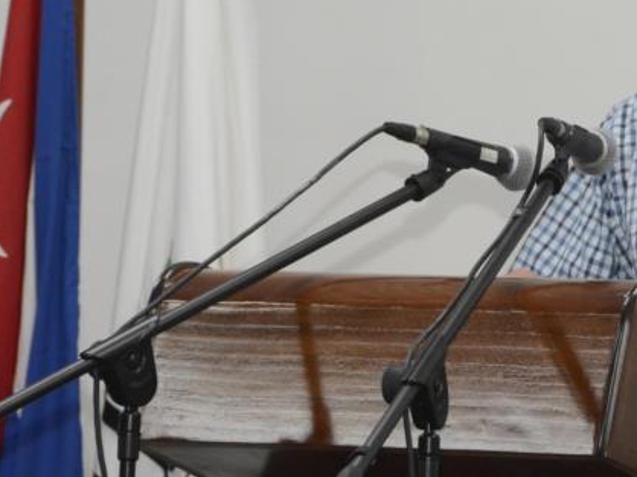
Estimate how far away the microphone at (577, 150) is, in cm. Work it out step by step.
Opposite edges: (540, 130), (615, 153)
Real span across the line of sight ≈ 6.5 cm
Span in the image = √((615 - 540)² + (153 - 130)²) = 78 px
Focal length ≈ 3520 px
Depth = focal length · real span / span in the image = 3520 · 6.5 / 78 = 293.3 cm
